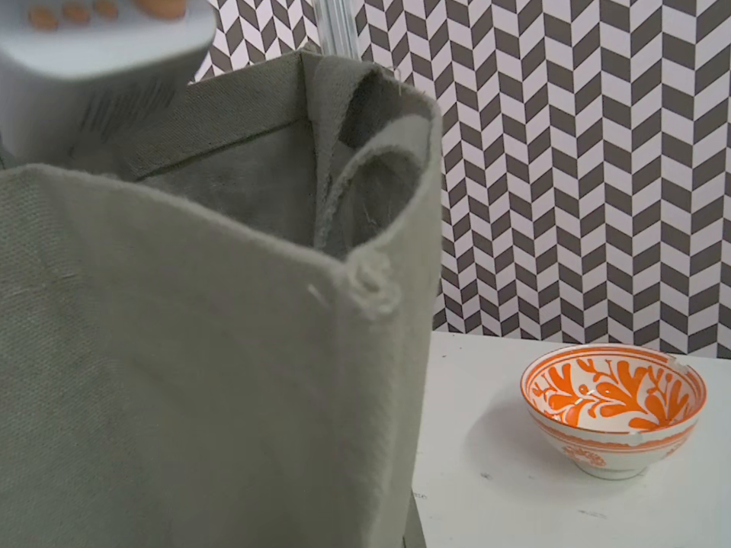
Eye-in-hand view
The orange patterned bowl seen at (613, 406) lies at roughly 414mm from the camera.
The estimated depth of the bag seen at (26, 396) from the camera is 122mm.
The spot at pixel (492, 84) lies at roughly 588mm from the camera.
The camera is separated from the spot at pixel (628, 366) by 417mm.
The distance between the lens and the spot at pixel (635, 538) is 324mm.
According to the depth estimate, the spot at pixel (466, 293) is 698mm from the camera.
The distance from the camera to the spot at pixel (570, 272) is 618mm.
